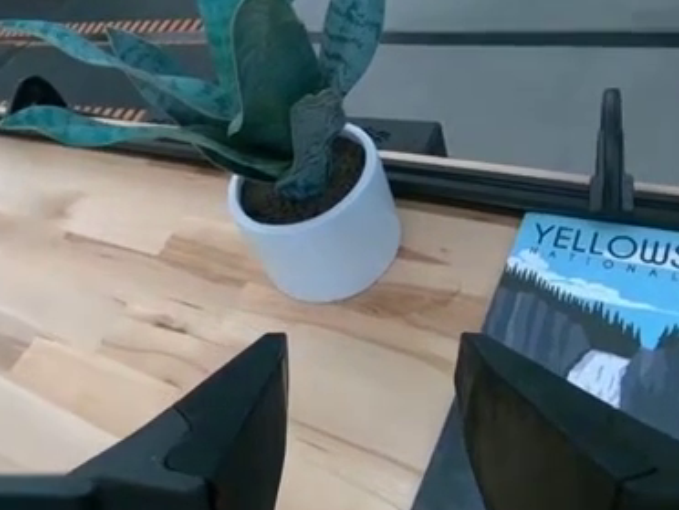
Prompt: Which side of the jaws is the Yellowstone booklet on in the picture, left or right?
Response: Right.

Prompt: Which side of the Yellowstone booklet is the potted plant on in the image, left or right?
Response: Left.

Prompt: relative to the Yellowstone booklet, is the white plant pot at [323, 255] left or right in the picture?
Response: Left.

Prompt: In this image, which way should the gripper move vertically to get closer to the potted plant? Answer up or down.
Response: Up.

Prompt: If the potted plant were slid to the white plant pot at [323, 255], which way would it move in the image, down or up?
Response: Down.

